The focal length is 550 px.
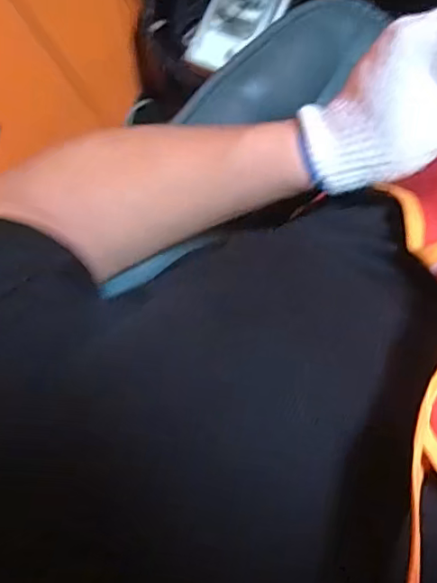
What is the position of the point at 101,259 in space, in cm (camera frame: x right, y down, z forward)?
(-7.3, -2.1, 36.7)

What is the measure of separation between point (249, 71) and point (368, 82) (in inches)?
7.50

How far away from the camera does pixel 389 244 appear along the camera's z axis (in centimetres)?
29.5

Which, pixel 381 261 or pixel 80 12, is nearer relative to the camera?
pixel 381 261

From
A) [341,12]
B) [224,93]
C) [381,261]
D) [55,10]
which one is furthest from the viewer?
[55,10]

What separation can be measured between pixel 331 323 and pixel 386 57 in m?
0.159

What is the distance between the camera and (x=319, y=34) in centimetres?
50.3

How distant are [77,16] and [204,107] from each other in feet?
1.196

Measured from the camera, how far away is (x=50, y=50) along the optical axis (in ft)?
2.321

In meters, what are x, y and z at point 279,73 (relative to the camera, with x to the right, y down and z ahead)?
(0.056, -0.197, 0.489)

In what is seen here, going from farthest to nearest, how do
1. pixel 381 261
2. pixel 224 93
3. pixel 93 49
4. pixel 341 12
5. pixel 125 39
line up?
pixel 125 39 → pixel 93 49 → pixel 341 12 → pixel 224 93 → pixel 381 261

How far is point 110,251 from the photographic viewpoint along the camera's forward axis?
36.8cm

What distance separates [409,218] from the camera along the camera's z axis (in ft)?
0.968

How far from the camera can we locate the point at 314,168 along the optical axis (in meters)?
0.340

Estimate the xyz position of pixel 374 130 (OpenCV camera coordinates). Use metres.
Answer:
(0.093, -0.096, 0.317)

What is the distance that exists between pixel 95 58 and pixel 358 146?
1.915ft

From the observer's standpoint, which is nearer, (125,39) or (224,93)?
(224,93)

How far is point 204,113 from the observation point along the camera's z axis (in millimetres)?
468

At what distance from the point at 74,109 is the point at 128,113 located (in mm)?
147

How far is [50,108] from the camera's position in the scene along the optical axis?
0.746m

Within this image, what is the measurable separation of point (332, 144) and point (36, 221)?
18.4cm

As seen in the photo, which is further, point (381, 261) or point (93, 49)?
point (93, 49)

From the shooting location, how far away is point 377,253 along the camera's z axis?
29.2 cm
